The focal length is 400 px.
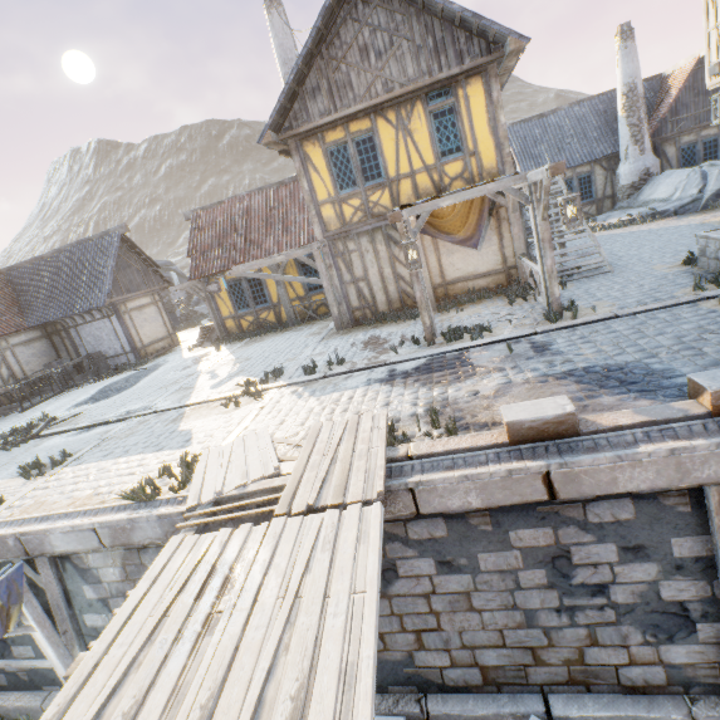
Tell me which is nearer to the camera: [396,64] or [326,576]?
[326,576]

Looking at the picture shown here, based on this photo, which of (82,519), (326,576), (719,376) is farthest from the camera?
(82,519)

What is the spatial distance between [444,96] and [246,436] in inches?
394

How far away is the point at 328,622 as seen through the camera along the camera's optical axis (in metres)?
2.96

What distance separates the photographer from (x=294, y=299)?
1644 cm

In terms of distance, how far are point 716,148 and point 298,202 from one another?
1938 cm

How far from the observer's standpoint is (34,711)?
22.4 ft

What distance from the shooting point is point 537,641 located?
487cm

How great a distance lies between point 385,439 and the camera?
516cm

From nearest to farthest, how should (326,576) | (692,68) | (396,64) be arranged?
(326,576) → (396,64) → (692,68)

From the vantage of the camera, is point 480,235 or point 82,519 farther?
point 480,235

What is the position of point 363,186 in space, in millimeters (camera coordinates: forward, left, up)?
(11626, -108, 5109)

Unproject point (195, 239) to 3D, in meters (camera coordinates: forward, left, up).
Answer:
(17.24, 7.15, 5.27)

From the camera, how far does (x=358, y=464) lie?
4.82 meters

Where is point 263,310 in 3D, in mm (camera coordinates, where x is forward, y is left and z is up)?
(16870, 4084, 2100)

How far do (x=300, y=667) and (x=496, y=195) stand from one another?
11.2 m

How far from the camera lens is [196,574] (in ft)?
12.5

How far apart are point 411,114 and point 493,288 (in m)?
5.38

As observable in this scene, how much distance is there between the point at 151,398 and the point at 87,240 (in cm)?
1153

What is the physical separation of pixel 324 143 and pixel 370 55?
2.43 metres

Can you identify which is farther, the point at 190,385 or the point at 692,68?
the point at 692,68

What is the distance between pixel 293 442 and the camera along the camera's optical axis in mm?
6403

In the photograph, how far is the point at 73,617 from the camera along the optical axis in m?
6.45
